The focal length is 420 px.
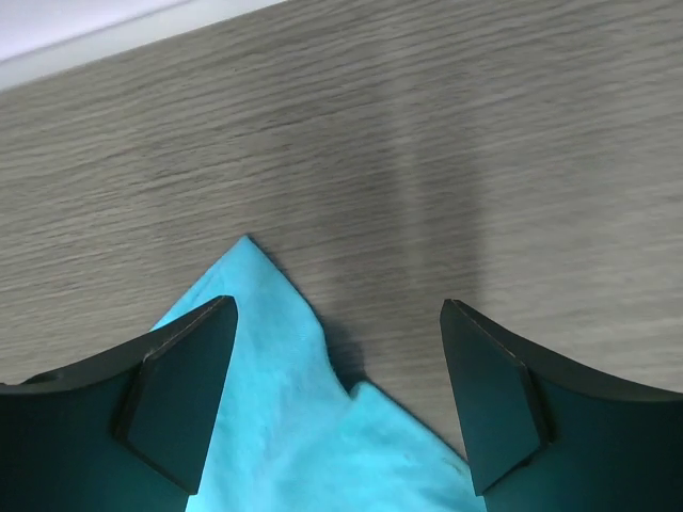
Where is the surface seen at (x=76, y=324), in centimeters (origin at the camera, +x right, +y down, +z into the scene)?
(-13.4, 3.5, 20.8)

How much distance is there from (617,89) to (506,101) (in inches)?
1.51

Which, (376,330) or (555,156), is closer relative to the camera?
(555,156)

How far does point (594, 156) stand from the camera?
15.3cm

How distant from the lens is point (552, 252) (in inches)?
6.31

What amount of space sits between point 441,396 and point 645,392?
0.381 ft

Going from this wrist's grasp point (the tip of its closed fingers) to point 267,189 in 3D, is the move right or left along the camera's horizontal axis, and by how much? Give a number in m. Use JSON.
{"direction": "left", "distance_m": 0.030}

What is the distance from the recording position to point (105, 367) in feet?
0.265

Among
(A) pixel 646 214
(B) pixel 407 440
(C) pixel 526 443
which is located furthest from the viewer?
(B) pixel 407 440

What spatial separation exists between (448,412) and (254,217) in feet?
0.387

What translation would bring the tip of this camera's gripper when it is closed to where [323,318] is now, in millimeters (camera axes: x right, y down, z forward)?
(-6, 9, 33)

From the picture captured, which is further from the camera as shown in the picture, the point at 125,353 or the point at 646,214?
the point at 646,214

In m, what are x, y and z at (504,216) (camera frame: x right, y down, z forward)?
(0.063, -0.015, 0.162)

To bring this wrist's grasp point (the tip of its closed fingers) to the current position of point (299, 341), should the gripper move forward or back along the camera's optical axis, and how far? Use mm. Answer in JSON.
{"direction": "forward", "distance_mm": 34}

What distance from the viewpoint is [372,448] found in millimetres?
185

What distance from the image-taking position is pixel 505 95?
0.514 ft

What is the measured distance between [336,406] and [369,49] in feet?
0.495

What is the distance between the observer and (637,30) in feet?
0.480

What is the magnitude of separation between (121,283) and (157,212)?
0.040 m

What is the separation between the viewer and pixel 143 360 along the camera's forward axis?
8.5 cm

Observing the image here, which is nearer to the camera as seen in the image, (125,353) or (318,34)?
(125,353)

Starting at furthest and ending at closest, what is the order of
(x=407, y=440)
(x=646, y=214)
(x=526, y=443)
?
(x=407, y=440), (x=646, y=214), (x=526, y=443)

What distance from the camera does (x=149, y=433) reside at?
0.083 metres

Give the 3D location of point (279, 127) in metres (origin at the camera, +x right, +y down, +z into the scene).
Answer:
(-0.027, -0.054, 0.175)

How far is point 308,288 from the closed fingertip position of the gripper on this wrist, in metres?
0.035

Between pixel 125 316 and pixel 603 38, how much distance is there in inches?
9.17

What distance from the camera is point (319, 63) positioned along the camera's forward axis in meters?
0.169
